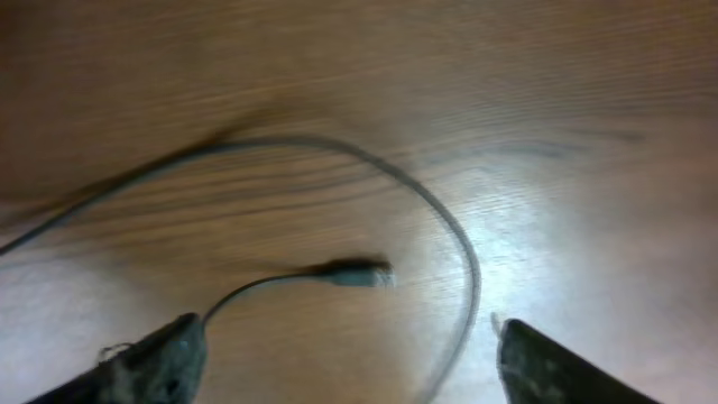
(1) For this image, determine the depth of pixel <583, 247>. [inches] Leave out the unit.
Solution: 9.8
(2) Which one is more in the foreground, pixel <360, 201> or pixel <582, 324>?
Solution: pixel <360, 201>
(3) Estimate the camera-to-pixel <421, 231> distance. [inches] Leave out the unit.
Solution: 9.0
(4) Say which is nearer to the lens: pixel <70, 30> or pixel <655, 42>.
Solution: pixel <70, 30>
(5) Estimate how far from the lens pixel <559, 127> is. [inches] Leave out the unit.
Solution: 8.3
